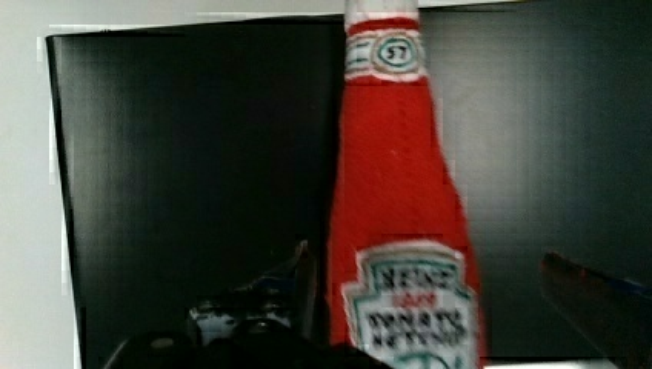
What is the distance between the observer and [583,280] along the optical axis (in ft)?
0.478

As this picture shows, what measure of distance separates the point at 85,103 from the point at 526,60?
0.274m

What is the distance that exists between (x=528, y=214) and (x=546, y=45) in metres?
0.103

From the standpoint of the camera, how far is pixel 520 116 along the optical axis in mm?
293

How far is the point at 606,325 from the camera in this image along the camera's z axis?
134 mm

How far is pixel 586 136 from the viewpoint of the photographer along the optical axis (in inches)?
11.56

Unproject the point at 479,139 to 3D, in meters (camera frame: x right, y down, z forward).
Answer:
(0.089, -0.025, 0.294)

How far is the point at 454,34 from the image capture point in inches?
11.50

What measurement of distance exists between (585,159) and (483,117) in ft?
0.220

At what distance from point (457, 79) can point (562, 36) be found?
0.068 m

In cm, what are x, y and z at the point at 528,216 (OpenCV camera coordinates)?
(12.0, 2.3, 29.6)

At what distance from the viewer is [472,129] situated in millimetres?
293

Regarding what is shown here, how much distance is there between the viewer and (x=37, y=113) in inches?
12.18

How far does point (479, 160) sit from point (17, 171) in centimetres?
29.4

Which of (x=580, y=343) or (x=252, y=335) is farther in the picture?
(x=580, y=343)

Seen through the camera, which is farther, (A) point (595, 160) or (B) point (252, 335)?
(A) point (595, 160)

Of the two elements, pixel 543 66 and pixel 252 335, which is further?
pixel 543 66

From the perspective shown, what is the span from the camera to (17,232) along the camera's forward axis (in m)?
0.312

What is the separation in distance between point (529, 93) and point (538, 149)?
35mm

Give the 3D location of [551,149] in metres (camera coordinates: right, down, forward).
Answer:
(0.133, -0.018, 0.294)

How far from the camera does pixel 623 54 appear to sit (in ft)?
0.955
